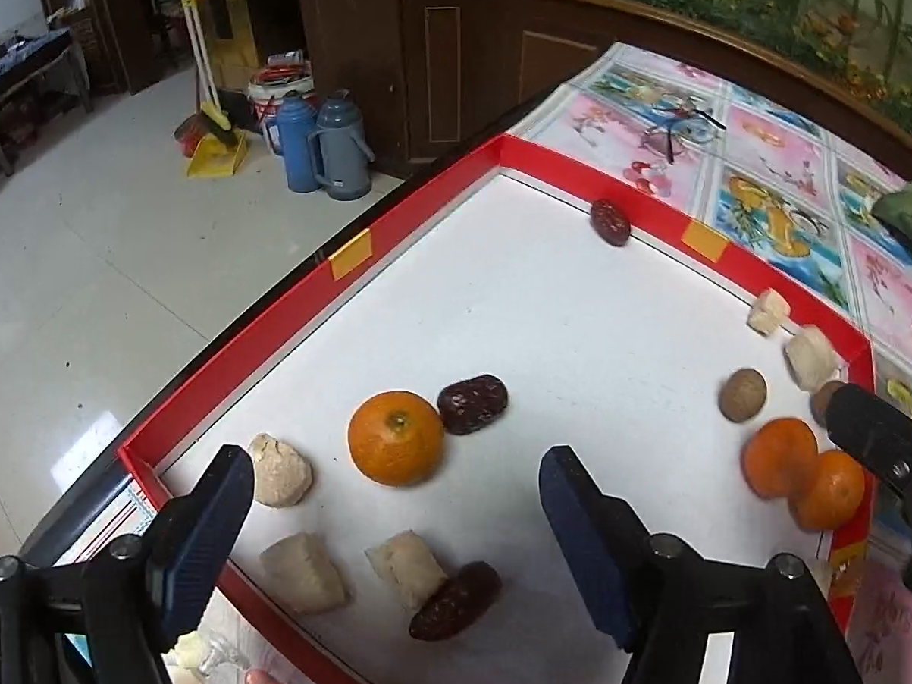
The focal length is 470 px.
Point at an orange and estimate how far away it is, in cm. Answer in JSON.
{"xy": [395, 431], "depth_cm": 14.3}
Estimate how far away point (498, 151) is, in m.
0.263
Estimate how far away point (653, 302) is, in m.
0.209
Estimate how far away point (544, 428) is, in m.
0.170
